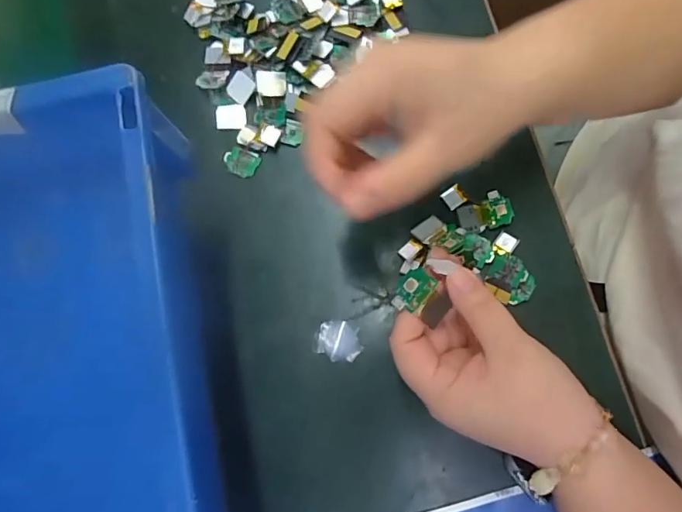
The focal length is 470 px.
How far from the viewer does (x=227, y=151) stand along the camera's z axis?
367 millimetres

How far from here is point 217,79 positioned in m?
0.38

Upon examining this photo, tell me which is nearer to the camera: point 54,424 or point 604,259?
point 54,424

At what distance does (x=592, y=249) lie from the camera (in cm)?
36.6

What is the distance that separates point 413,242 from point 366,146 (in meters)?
0.13

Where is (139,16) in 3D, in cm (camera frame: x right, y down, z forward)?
(-16.3, -19.7, 41.3)

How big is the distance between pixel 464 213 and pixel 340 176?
0.15 m

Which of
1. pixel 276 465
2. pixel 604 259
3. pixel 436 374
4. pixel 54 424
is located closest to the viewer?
pixel 436 374

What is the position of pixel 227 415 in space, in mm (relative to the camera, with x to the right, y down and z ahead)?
(-76, 109, 328)

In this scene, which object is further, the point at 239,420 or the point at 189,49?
the point at 189,49

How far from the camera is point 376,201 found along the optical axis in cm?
22.2

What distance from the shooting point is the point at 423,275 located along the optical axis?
0.838 feet

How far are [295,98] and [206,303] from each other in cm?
16.6

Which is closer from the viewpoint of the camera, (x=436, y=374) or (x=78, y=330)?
(x=436, y=374)

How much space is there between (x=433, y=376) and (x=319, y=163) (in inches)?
5.02

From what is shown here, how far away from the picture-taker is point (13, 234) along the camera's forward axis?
0.987 feet

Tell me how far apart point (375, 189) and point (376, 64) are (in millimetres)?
58

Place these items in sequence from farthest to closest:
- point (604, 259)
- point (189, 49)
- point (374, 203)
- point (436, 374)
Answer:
point (189, 49) > point (604, 259) > point (436, 374) > point (374, 203)

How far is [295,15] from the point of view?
37.9 centimetres

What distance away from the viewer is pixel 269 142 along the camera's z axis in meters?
0.36

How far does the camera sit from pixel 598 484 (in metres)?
0.23

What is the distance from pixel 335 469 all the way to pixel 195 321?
0.452 ft

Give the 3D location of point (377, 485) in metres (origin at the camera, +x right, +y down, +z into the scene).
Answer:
(0.025, 0.152, 0.307)
